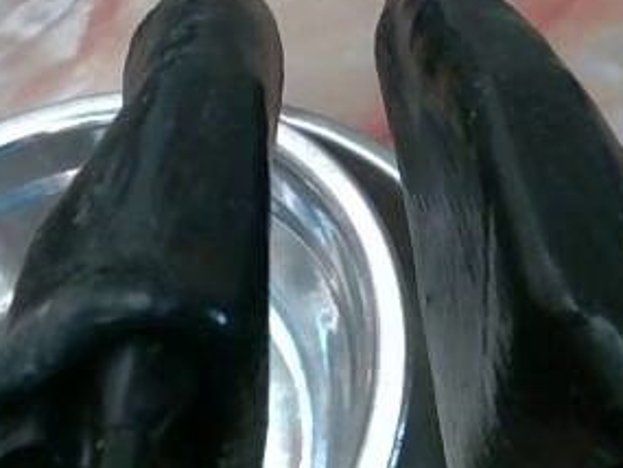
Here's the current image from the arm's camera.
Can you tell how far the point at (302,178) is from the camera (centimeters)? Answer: 18.2 cm.
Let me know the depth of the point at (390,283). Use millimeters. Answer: 160 mm.
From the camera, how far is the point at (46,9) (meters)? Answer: 0.348 m.
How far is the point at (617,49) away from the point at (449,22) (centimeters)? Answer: 19.9 cm.
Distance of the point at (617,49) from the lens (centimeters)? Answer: 26.3 cm.
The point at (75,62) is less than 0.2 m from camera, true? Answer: No.
